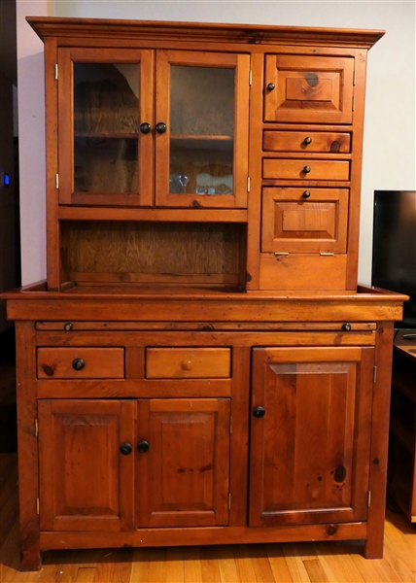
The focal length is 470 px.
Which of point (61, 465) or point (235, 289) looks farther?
point (235, 289)

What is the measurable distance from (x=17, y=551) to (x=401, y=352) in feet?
5.19

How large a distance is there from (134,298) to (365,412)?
88 centimetres

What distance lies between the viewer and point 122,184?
1.62 meters

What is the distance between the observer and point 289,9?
202cm

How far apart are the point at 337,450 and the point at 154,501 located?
0.66 meters

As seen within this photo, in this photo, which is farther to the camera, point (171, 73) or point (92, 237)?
point (92, 237)

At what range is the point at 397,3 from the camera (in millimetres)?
2045

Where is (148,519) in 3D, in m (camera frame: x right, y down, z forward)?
(-0.20, 0.78, 1.60)

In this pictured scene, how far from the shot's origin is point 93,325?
4.99 ft

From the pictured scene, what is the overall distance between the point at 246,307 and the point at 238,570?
2.95 feet

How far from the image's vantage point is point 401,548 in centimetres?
171

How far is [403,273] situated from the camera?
195cm

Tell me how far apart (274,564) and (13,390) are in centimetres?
229

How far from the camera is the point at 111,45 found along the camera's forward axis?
1552 millimetres

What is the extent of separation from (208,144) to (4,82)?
3.37m

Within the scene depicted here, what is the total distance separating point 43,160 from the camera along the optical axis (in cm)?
194

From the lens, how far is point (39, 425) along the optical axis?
1545mm

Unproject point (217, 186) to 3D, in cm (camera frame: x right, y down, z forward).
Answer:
(3, -37, 163)

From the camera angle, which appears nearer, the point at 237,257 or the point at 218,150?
the point at 218,150

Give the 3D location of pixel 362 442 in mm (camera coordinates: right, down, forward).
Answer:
(534, 524, 1621)
